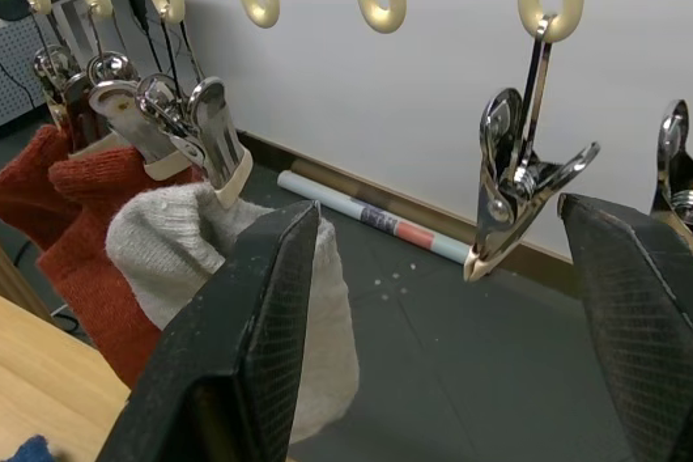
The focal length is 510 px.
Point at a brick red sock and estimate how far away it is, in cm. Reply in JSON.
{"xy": [20, 194], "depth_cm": 21.0}
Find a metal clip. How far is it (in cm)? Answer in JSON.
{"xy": [505, 200], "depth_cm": 13.0}
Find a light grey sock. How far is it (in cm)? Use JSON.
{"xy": [170, 238], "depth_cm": 16.9}
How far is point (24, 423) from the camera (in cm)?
29.0
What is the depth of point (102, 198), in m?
0.202
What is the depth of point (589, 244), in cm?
9.7
